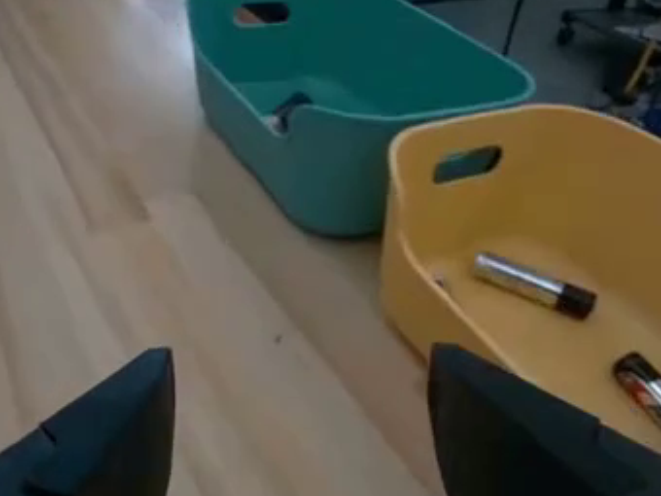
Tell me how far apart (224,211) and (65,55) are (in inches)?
6.96

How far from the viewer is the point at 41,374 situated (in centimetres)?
18.2

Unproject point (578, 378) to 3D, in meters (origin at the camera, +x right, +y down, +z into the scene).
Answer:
(0.079, 0.042, 0.218)

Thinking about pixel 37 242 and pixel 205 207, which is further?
pixel 205 207

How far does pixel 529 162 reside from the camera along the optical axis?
0.250 m

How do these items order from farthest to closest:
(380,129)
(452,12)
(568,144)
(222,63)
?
(452,12), (222,63), (568,144), (380,129)

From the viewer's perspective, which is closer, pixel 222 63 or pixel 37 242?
pixel 37 242

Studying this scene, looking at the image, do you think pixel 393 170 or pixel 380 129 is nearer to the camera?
pixel 393 170

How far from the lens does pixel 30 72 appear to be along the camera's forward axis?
0.336 meters

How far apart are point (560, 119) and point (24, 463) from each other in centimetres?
22.3

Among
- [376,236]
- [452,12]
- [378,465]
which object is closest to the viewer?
[378,465]

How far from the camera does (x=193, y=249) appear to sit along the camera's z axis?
241mm

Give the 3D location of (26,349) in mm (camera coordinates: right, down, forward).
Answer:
(-96, 32, 188)

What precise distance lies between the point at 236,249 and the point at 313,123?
58 millimetres

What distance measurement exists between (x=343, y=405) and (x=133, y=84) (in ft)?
0.759

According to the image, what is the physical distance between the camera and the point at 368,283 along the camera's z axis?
24.4 centimetres

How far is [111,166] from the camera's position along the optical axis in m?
0.276

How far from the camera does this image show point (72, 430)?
7.1 cm

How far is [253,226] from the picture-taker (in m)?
0.259

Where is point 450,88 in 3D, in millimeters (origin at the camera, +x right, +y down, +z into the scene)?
(52, -71, 297)

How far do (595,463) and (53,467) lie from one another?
0.186 ft

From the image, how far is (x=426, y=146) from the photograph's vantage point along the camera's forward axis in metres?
0.215

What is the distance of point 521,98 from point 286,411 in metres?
0.143
